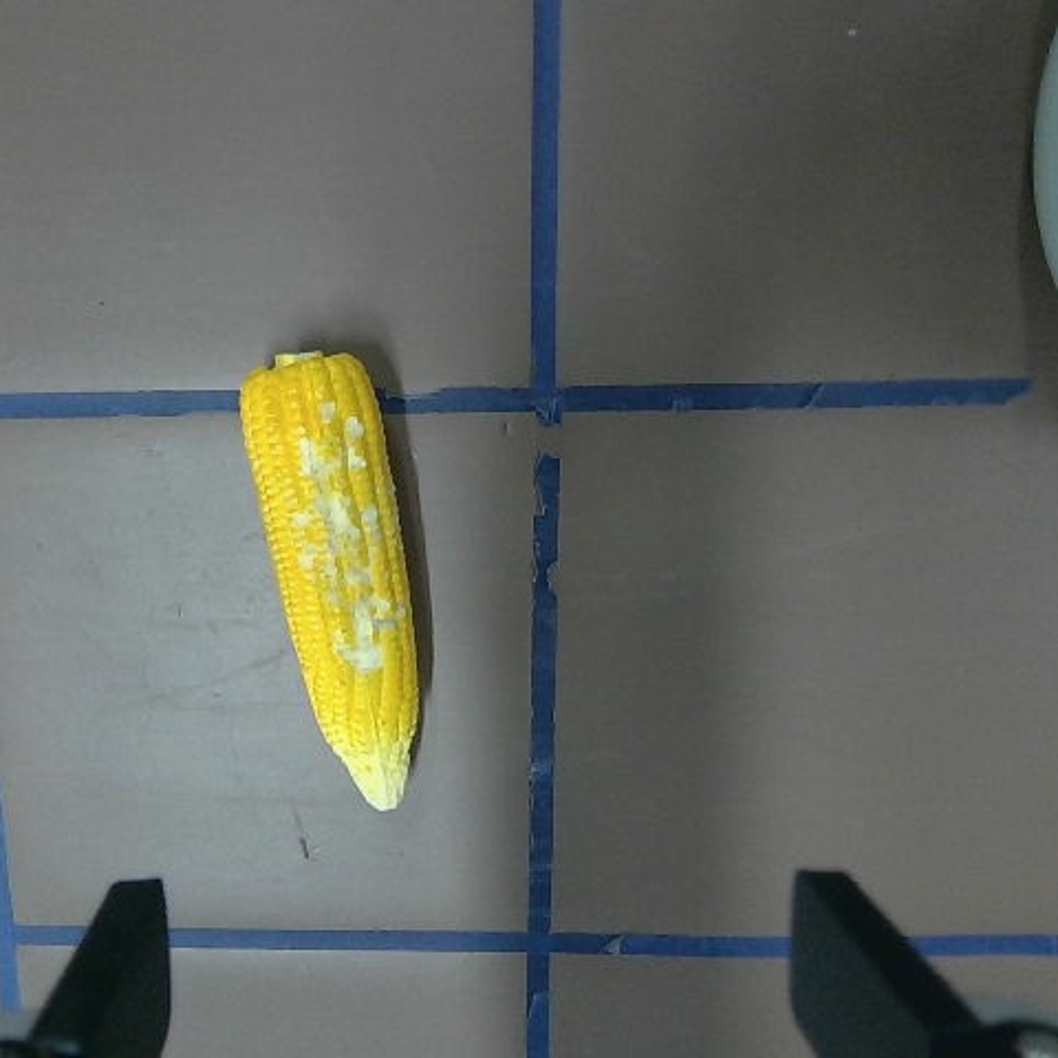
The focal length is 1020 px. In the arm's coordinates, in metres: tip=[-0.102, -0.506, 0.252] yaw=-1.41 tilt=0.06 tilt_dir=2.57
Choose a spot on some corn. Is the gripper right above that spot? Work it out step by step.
Corn: at (314, 439)
Spot straight below the gripper: (453, 571)
Offset right in the image: about -0.048 m
Offset up in the image: about 0.058 m
Image right, in the arm's axes = (cos(yaw), sin(yaw)) = (cos(-1.41), sin(-1.41)) = (0.160, -0.987)
Image up, in the arm's axes = (-sin(yaw), cos(yaw)) = (0.987, 0.160)
Move = offset right * image right + offset up * image up = -0.048 * (0.160, -0.987) + 0.058 * (0.987, 0.160) = (0.050, 0.057) m
Target = tip + move = (-0.102, -0.506) + (0.050, 0.057) = (-0.052, -0.449) m
Length of the move = sqrt(0.050^2 + 0.057^2) = 0.076 m
Lined up (within 0.02 m)? 0.076 >= 0.02, so no
